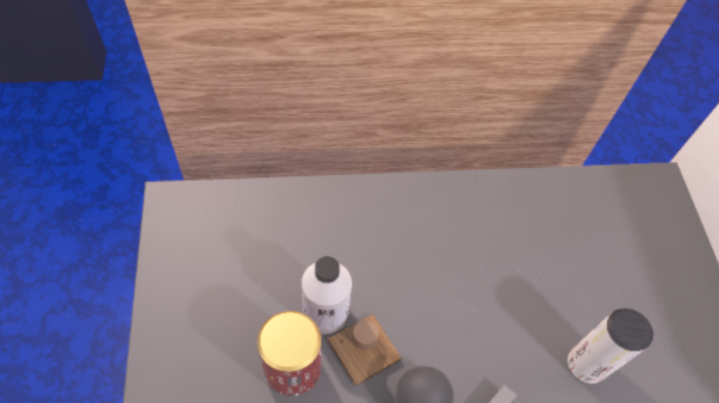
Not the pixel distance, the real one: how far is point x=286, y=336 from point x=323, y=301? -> About 6.5 centimetres.
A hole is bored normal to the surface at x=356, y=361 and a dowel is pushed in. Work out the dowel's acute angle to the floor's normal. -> About 0°.
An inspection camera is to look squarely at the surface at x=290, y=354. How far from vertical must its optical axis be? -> About 0°.
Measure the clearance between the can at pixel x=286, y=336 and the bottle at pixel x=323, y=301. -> About 2.3 centimetres.
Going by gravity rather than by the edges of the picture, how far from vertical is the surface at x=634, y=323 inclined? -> About 90°.
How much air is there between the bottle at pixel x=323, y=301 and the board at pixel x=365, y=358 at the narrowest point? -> About 0.6 centimetres.
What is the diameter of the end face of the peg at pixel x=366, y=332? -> About 3.3 centimetres.
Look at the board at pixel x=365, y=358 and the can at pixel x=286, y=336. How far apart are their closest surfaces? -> About 2.3 centimetres.
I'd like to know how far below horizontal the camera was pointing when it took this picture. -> About 56°.
